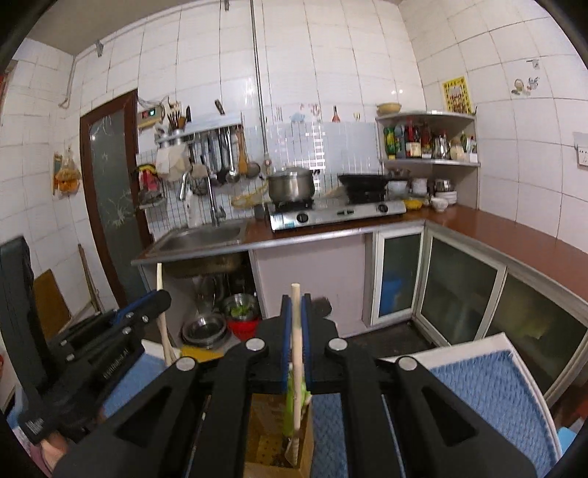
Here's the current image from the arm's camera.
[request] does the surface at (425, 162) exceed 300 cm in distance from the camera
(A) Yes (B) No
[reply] (B) No
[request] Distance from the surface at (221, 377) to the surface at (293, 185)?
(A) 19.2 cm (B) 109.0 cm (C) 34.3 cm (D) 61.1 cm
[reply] (B) 109.0 cm
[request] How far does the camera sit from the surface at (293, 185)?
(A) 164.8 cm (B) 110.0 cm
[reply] (B) 110.0 cm
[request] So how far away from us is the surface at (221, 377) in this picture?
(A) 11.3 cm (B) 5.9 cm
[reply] (B) 5.9 cm
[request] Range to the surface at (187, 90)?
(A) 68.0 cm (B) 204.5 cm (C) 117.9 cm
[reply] (C) 117.9 cm
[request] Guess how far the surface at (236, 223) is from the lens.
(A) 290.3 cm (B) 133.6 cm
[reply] (B) 133.6 cm
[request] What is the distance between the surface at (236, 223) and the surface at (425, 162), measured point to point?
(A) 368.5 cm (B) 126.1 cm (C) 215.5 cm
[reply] (B) 126.1 cm
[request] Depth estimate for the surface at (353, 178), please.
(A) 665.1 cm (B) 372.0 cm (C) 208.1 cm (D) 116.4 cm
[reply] (D) 116.4 cm
